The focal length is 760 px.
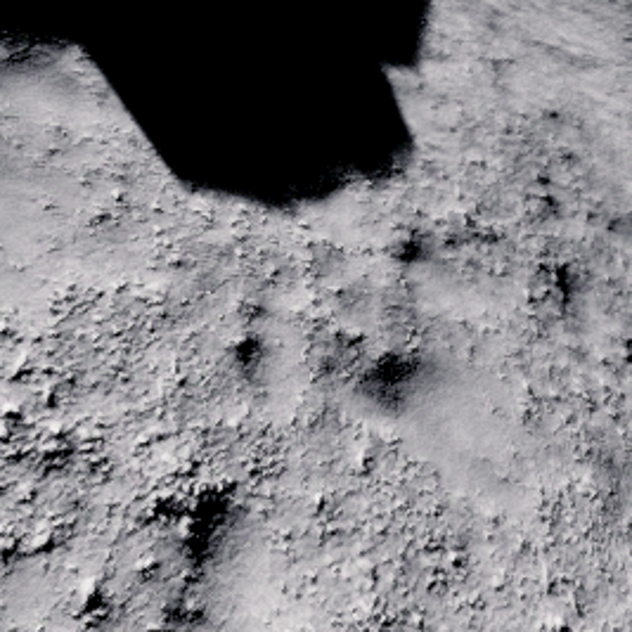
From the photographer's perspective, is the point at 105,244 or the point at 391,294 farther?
the point at 391,294

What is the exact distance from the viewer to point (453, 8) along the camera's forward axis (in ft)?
40.0

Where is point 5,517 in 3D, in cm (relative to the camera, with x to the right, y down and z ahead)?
(-164, 106, 394)

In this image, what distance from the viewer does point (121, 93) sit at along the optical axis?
6364 mm

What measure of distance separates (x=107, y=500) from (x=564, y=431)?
4560mm

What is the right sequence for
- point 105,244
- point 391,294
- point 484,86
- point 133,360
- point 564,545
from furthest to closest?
point 484,86 → point 391,294 → point 564,545 → point 105,244 → point 133,360

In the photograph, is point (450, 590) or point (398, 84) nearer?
point (450, 590)

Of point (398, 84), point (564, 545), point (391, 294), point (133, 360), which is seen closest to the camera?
point (133, 360)

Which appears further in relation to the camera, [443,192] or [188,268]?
[443,192]

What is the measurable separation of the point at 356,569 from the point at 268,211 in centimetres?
294

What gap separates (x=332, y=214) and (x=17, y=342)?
360 centimetres

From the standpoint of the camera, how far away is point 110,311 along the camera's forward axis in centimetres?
506

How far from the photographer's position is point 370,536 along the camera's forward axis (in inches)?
216

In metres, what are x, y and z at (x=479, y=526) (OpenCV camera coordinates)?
(1.08, 1.45, 6.19)

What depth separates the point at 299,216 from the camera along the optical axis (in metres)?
6.95

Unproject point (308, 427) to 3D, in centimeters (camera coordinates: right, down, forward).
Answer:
(-10, 75, 564)

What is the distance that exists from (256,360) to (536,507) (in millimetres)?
2557

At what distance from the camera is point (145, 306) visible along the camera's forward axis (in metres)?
5.27

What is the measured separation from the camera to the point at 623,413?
8.35 meters

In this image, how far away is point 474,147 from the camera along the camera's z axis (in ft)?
32.1

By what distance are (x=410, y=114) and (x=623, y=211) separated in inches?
142

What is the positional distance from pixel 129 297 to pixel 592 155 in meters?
8.66

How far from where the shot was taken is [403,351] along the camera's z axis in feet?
22.3
